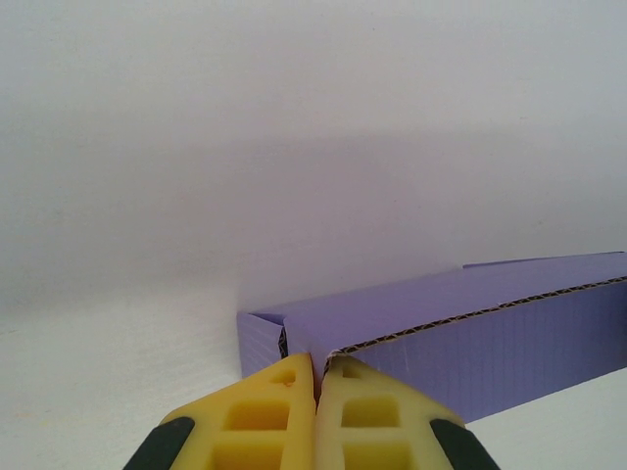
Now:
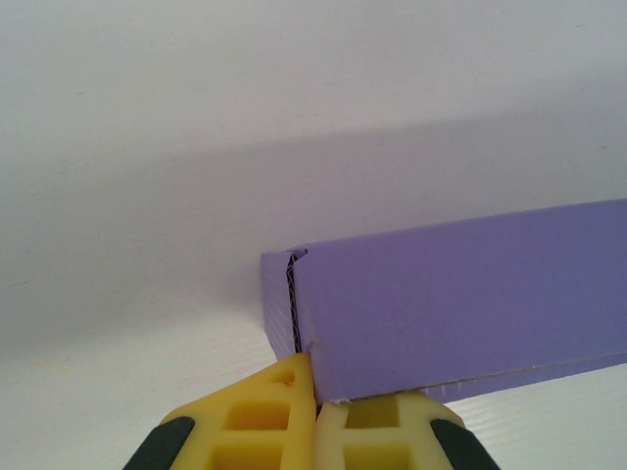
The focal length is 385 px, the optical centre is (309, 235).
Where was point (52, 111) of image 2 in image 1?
[51, 164]
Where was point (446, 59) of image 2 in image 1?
[414, 140]
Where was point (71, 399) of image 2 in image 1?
[48, 452]
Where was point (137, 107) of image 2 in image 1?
[136, 165]
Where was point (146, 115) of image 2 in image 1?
[144, 173]
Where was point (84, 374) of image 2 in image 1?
[65, 426]
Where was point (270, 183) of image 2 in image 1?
[257, 244]
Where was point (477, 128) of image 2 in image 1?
[438, 202]
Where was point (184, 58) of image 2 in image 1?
[183, 123]
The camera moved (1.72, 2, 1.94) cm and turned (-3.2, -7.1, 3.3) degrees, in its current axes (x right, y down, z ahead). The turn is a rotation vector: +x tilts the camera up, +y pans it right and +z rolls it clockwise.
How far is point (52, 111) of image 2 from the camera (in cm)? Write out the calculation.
Match in image 1: (51, 164)
Lens distortion: small
With the camera's turn undone = (51, 164) rotated by (3.2, 7.1, -3.3) degrees = (109, 160)
Disparity in x = 109 - 52 = 57 px
Pixels from centre = 109 - 309 = -200 px
Depth = (focal length * move right - pixels from centre * move ahead) / disparity = (385 * 1.72 - (-200) * 1.94) / 57 = (662.2 - (-388)) / 57 = 1050.2 / 57 = 18.4 cm
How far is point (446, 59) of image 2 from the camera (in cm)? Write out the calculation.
Match in image 1: (414, 140)
Lens distortion: small
With the camera's turn undone = (414, 140) rotated by (3.2, 7.1, -3.3) degrees = (463, 105)
Disparity in y = 105 - 59 = 46 px
Pixels from centre = 105 - 235 = -130 px
Depth = (focal length * move down - pixels from centre * move ahead) / disparity = (385 * 2 - (-130) * 1.94) / 46 = (770 - (-252.2)) / 46 = 1022.2 / 46 = 22.2 cm
